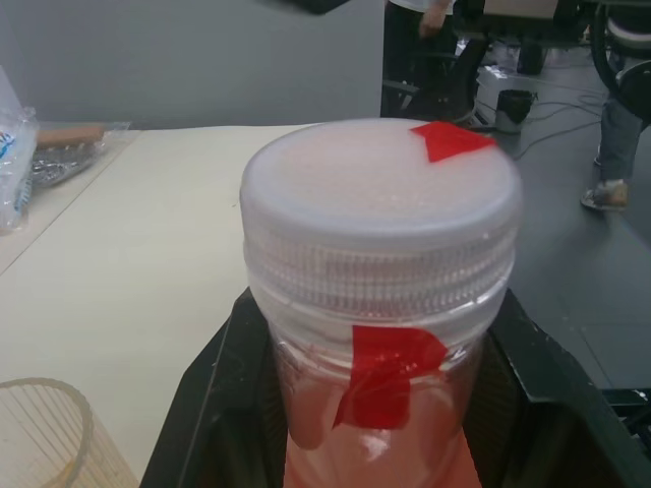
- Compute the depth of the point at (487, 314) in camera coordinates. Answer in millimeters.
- 61 millimeters
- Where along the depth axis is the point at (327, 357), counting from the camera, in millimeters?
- 57 millimeters
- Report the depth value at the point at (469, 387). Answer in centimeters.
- 6.7 centimeters
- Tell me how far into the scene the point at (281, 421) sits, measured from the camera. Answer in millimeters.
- 68 millimeters
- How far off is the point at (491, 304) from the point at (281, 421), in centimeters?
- 4.0 centimeters
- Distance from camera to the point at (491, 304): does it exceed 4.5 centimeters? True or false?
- true
